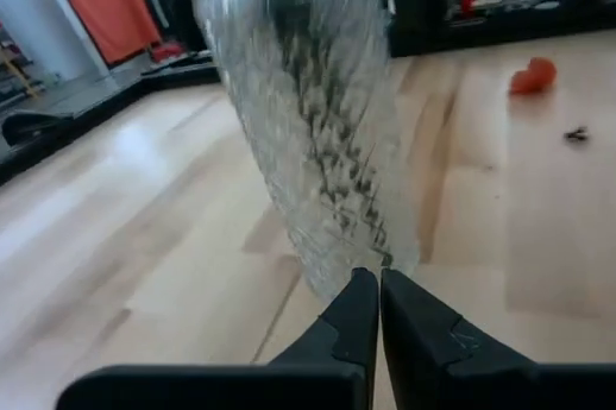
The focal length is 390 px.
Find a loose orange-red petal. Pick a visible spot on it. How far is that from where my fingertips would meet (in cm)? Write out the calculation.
Where the fingertips would meet: at (379, 285), depth ≈ 11.0 cm
Loose orange-red petal: at (533, 74), depth ≈ 28.7 cm
Ahead = object depth - fingertip depth = 28.7 - 11.0 = 17.7 cm
Right of the fingertips ≈ 13.2 cm
Down from the fingertips ≈ -12.7 cm
Distance = √(ahead² + right² + down²) = √(17.7² + 13.2² + (-12.7)²) = 25.5 cm
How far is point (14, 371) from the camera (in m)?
0.178
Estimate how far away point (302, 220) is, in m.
0.135
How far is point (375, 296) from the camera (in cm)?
8.7
